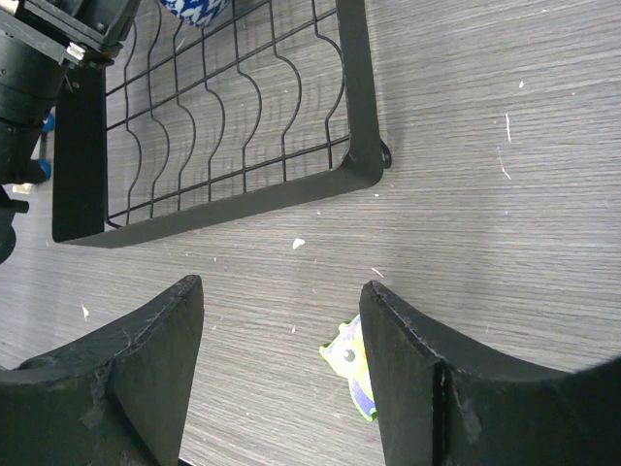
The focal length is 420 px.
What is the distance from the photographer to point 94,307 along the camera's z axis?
0.433 m

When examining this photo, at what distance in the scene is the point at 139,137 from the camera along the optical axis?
0.420 metres

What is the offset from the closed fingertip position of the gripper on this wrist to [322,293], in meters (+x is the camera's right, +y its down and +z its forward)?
(0.019, 0.022, 0.145)

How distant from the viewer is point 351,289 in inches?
11.16

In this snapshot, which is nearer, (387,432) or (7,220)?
(387,432)

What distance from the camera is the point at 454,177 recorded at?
25.6 centimetres

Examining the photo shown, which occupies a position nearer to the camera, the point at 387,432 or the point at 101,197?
the point at 387,432

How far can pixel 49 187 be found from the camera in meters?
0.505

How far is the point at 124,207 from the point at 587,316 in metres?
0.394

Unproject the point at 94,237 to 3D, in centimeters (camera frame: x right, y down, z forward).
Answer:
(-19.5, 0.4, 36.8)

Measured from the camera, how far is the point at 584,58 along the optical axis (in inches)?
8.97

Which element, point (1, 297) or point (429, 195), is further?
point (1, 297)

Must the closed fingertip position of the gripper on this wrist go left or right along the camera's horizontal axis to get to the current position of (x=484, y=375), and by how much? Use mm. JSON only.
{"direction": "right", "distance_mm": 38}

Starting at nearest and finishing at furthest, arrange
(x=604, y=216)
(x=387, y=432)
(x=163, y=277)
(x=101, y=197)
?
(x=387, y=432) < (x=604, y=216) < (x=163, y=277) < (x=101, y=197)

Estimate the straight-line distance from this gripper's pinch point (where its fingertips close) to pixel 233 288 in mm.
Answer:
196

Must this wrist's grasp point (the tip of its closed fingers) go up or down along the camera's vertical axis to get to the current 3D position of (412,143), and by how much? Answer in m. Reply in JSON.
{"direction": "up", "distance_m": 0.077}

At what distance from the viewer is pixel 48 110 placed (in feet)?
0.934

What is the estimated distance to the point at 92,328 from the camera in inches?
16.94

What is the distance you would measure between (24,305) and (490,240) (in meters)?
0.544

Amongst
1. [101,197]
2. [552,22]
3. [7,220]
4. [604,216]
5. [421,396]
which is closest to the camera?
[421,396]

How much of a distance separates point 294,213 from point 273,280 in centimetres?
5.3

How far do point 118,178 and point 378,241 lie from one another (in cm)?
29.8

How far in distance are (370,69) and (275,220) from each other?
126mm

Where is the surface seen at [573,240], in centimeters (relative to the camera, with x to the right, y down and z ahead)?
(13.6, 0.4, 22.2)

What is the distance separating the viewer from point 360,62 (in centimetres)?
26.4

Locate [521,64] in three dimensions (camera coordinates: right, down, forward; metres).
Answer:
(0.119, -0.095, 0.243)

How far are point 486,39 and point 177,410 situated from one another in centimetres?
25.9
